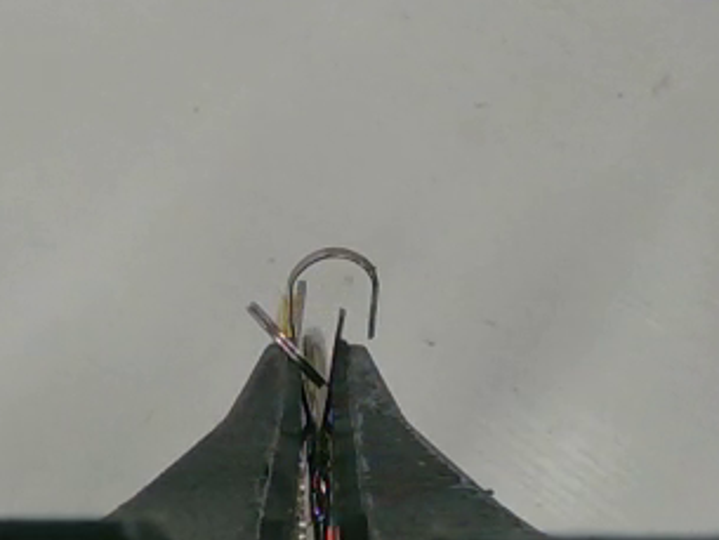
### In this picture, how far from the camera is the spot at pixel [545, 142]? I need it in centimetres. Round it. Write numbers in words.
forty-nine centimetres

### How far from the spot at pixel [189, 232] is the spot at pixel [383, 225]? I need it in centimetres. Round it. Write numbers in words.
ten centimetres

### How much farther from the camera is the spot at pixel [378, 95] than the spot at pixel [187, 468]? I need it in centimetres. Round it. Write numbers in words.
forty-one centimetres

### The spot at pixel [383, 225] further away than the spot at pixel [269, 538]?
yes

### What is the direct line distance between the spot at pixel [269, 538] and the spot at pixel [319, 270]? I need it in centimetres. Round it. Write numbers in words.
thirty-eight centimetres

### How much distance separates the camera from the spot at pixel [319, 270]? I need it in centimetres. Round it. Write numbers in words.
forty-five centimetres

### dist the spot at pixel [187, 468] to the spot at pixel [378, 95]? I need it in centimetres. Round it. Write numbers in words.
forty-two centimetres

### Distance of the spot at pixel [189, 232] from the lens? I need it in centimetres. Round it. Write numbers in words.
forty-six centimetres

